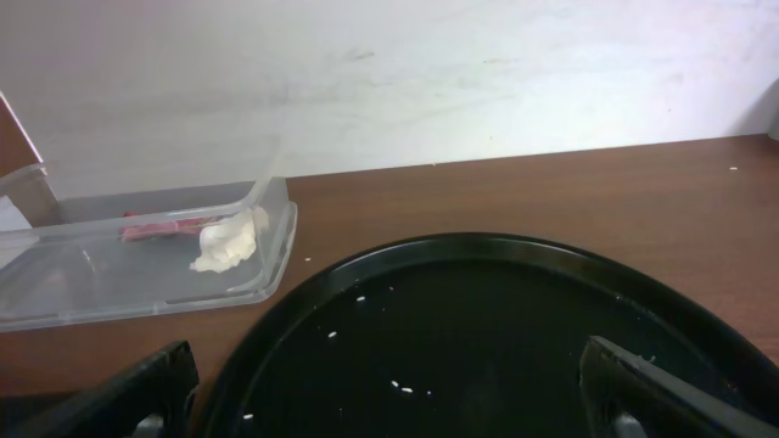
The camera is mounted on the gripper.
Prompt: How far should the end effector advance along its axis to be level with the round black tray near (422, 342)? No need to be exact. Use a full sentence.
Response: Only counting the approach direction, the round black tray near (422, 342) is forward of the fingertip plane by 6 in.

Prompt: State the distance between the gripper fingertips and the white tissue near (228, 242). No need to be exact. Use a full sentence.
Response: Measured at the fingertips, my distance to the white tissue near (228, 242) is 14 in.

Prompt: Lateral offset direction of the round black tray near (422, 342) relative to the TCP: left or right? Use a full sentence.
Response: Relative to my fingers, the round black tray near (422, 342) is on my right.

